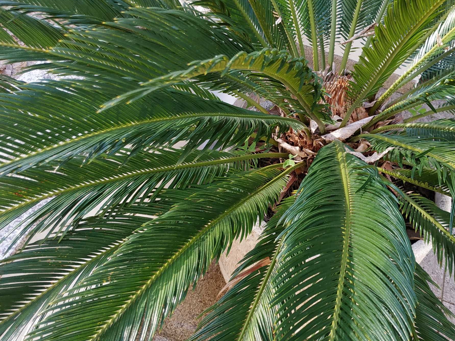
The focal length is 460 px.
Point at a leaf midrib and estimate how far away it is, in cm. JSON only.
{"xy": [340, 287], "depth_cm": 57.0}
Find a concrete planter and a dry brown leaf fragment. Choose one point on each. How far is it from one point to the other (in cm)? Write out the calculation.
Concrete planter: pixel (255, 234), depth ≈ 89.4 cm
Dry brown leaf fragment: pixel (244, 275), depth ≈ 87.3 cm
Gap across the image ≈ 7.8 cm
Depth gap = 89.4 - 87.3 = 2.1 cm
Total distance = √(gap across the image² + depth gap²) = √(7.8² + 2.1²) = 8.1 cm
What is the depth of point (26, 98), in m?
0.593
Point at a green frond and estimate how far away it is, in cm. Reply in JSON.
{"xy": [341, 317], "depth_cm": 54.6}
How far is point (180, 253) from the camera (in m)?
0.729
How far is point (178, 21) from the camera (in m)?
0.616
